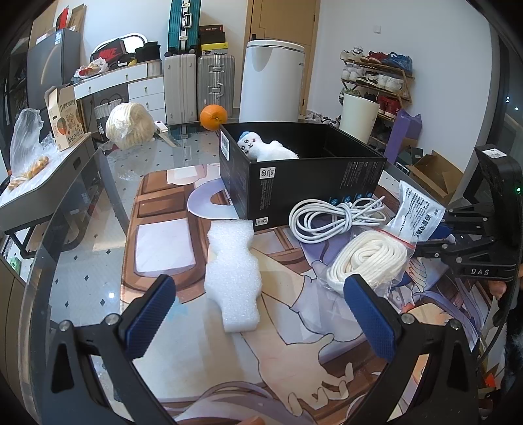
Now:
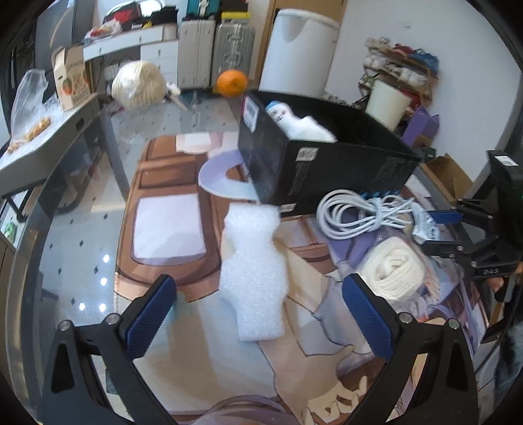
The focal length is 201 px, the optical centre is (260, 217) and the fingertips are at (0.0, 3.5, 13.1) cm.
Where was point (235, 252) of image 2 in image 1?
[216, 258]
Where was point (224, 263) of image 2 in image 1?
[207, 267]
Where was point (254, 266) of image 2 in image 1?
[231, 268]
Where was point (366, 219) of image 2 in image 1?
[337, 222]
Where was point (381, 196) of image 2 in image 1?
[352, 200]
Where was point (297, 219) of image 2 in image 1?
[273, 230]
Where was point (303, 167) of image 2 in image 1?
[267, 184]
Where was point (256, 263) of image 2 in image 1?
[233, 265]
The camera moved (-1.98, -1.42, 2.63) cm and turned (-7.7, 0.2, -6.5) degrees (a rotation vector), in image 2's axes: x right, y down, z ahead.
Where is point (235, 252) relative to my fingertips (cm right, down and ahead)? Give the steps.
Same point in image 1: (216, 258)
Lens distortion: small
With the camera's turn undone = (216, 258) rotated by (7.7, -0.2, 6.5) degrees = (213, 225)
Disparity in y = 225 - 252 = -27 px
Pixels from centre = 225 - 217 = 8 px
Depth = (focal length * move down - pixels from centre * move ahead) / disparity = (201 * (-1.42) - 8 * 2.63) / (-27) = (-285.42 - 21.04) / (-27) = -306.46 / (-27) = 11.4 cm
Right of the camera = (x - centre x) * depth / focal length = (235 - 260) * 11.4 / 201 = -1.4 cm
Down from the camera = (y - centre y) * depth / focal length = (252 - 217) * 11.4 / 201 = 2.0 cm
Offset = (right, down, depth) - fingertips = (-1.4, 2.0, 11.4) - (0.0, 3.5, 13.1) = (-1.4, -1.5, -1.7) cm
Between the fingers? no
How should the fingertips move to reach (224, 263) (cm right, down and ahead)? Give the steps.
Same point in image 1: (207, 267)
Lens distortion: small
With the camera's turn undone = (207, 267) rotated by (7.7, -0.2, 6.5) degrees = (204, 233)
Disparity in y = 233 - 263 = -30 px
Pixels from centre = 233 - 217 = 16 px
Depth = (focal length * move down - pixels from centre * move ahead) / disparity = (201 * (-1.42) - 16 * 2.63) / (-30) = (-285.42 - 42.08) / (-30) = -327.5 / (-30) = 10.9 cm
Right of the camera = (x - centre x) * depth / focal length = (224 - 260) * 10.9 / 201 = -2.0 cm
Down from the camera = (y - centre y) * depth / focal length = (263 - 217) * 10.9 / 201 = 2.5 cm
Offset = (right, down, depth) - fingertips = (-2.0, 2.5, 10.9) - (0.0, 3.5, 13.1) = (-2.0, -1.0, -2.2) cm
Between the fingers? maybe
